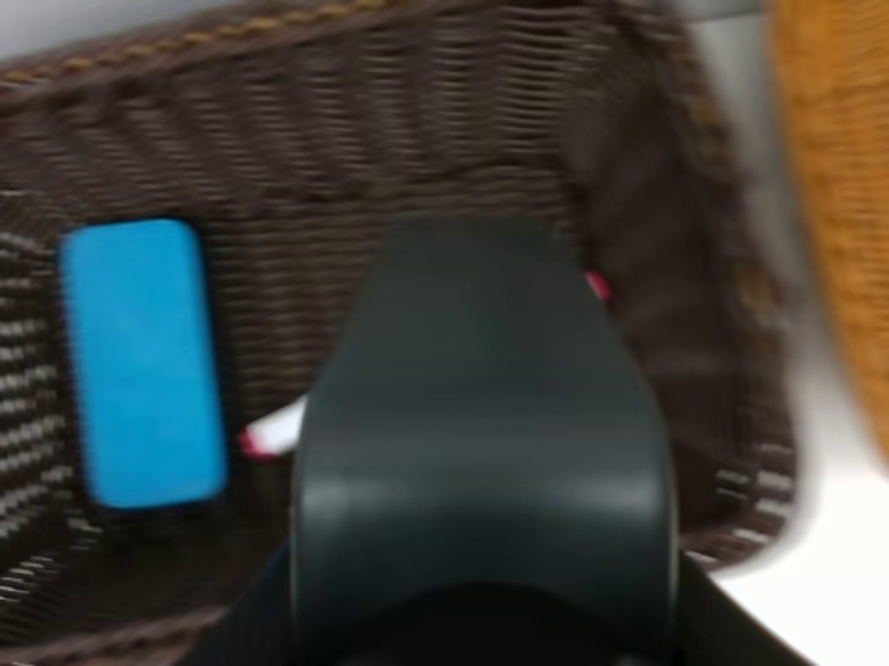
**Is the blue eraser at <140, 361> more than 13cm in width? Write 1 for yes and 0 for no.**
0

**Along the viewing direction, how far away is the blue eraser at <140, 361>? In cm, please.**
~33.4cm

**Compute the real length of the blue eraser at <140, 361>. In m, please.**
~0.113m

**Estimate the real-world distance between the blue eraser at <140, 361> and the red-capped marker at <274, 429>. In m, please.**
~0.060m

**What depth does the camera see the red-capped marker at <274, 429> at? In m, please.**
~0.329m

